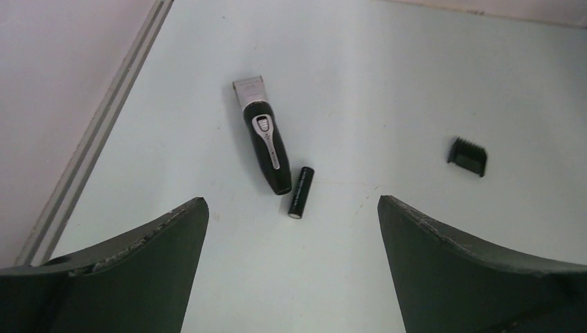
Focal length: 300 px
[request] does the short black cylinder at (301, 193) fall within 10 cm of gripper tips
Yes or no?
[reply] no
